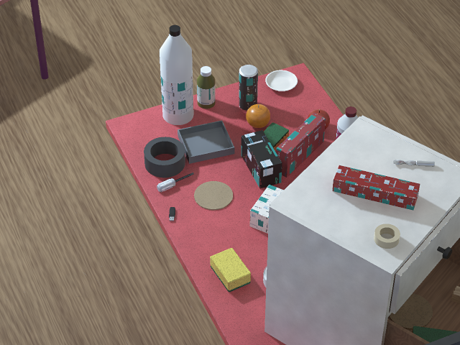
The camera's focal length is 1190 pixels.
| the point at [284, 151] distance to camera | 3.15 m |
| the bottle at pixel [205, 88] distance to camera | 3.35 m |
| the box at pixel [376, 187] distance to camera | 2.52 m |
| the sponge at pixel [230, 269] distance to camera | 2.93 m |
